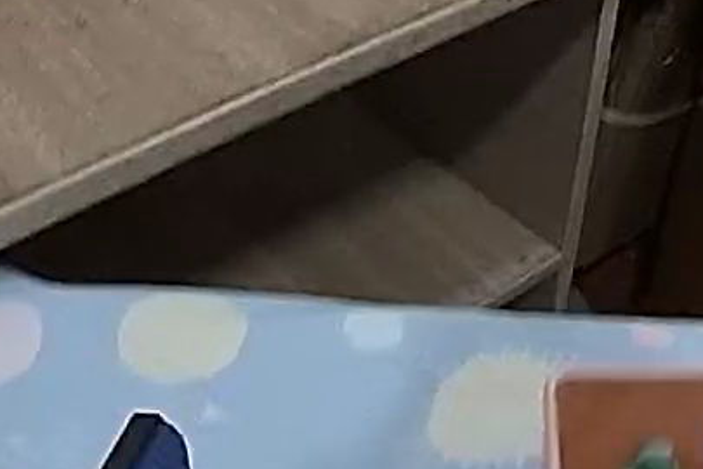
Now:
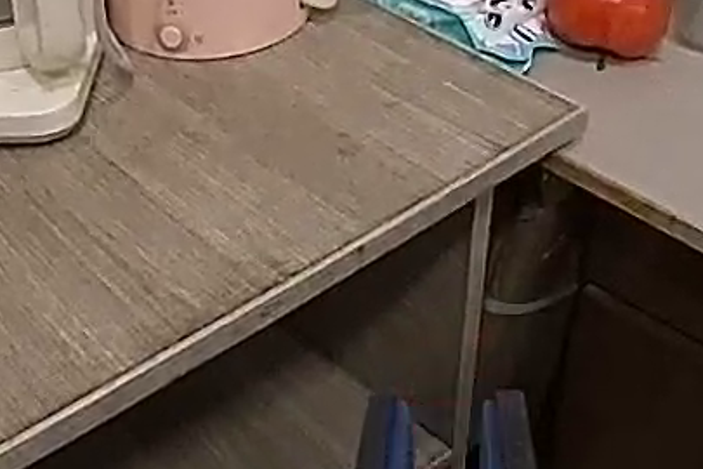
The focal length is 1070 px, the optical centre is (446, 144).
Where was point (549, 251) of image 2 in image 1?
[667, 59]
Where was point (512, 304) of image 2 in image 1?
[629, 115]
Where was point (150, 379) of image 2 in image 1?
[307, 86]
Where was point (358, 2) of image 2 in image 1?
out of view
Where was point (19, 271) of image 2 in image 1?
out of view
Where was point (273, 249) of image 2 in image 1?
out of view
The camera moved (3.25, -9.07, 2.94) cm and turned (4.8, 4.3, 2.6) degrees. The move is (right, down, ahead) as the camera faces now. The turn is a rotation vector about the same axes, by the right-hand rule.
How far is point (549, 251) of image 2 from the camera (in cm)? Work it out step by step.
Match in image 1: (667, 59)
Lens distortion: small
Without the rotation = (667, 59) rotated by (-4.8, -4.3, -2.6) degrees = (582, 141)
Parallax in y = 141 - 251 = -110 px
Pixels from centre = 141 - 144 = -3 px
Depth = (focal length * move down - pixels from centre * move ahead) / parallax = (1070 * (-9.07) - (-3) * 2.94) / (-110) = (-9704.9 - (-8.82)) / (-110) = -9696.08 / (-110) = 88.1 cm
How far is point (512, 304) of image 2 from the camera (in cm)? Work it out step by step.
Match in image 1: (629, 115)
Lens distortion: small
Without the rotation = (629, 115) rotated by (-4.8, -4.3, -2.6) degrees = (548, 198)
Parallax in y = 198 - 304 = -106 px
Pixels from centre = 198 - 144 = 54 px
Depth = (focal length * move down - pixels from centre * move ahead) / parallax = (1070 * (-9.07) - 54 * 2.94) / (-106) = (-9704.9 - 158.76) / (-106) = -9863.66 / (-106) = 93.1 cm
